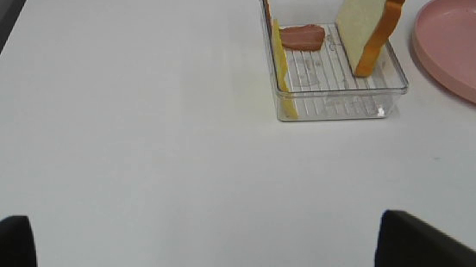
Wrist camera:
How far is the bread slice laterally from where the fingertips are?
Right: 18.7 cm.
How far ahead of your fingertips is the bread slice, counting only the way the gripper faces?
Approximately 38.7 cm.
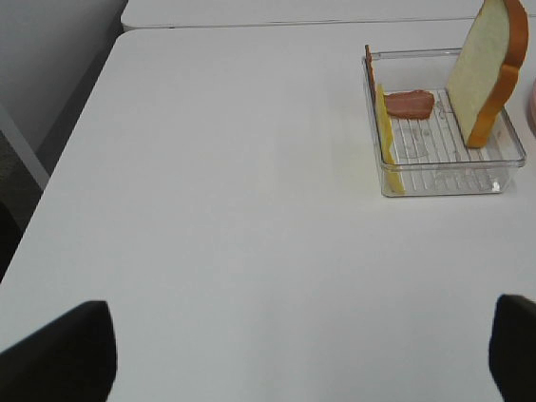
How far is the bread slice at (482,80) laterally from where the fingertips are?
Right: 18.7 cm.
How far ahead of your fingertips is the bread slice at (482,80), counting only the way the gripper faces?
Approximately 38.7 cm.
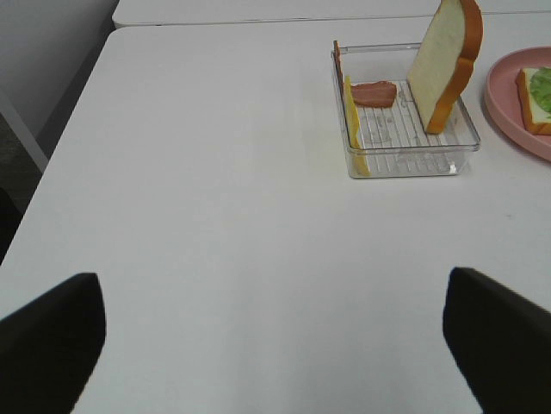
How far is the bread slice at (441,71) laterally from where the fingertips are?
Right: 19.1 cm.
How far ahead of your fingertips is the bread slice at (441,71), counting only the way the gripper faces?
Approximately 38.5 cm.
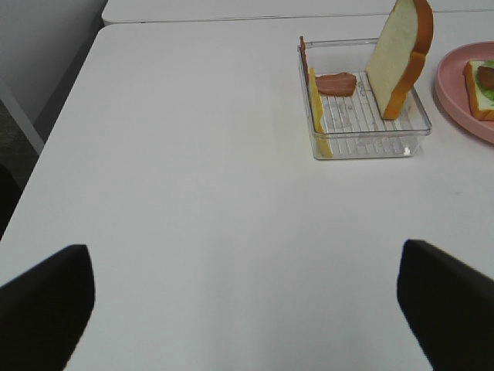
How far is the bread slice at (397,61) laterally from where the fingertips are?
Right: 19.2 cm.
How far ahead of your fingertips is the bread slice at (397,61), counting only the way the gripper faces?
Approximately 38.3 cm.
